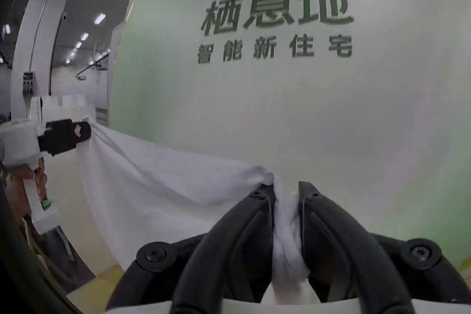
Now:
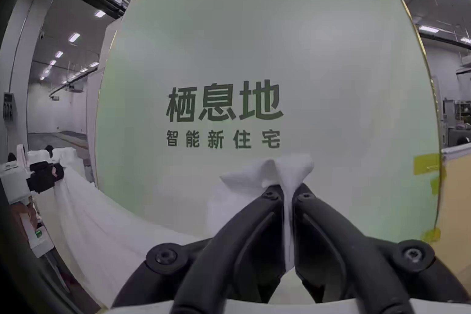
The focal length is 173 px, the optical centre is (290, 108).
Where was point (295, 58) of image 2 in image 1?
out of view
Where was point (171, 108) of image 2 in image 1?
[208, 21]
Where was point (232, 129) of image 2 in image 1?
[289, 34]
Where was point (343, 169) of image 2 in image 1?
[426, 93]
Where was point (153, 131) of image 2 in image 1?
[181, 51]
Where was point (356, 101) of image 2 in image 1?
[430, 21]
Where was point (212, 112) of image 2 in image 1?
[263, 18]
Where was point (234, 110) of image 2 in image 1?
[292, 14]
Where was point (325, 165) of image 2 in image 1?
[407, 84]
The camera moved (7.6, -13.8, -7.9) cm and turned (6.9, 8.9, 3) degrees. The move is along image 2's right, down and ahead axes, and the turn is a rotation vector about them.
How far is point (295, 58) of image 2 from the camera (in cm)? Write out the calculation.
Match in image 1: out of view, so can't triangulate
Estimated depth ≈ 40.3 cm
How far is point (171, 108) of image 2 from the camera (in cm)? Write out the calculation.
Match in image 1: (208, 21)
Lens distortion: too large to triangulate
Estimated depth ≈ 38.4 cm
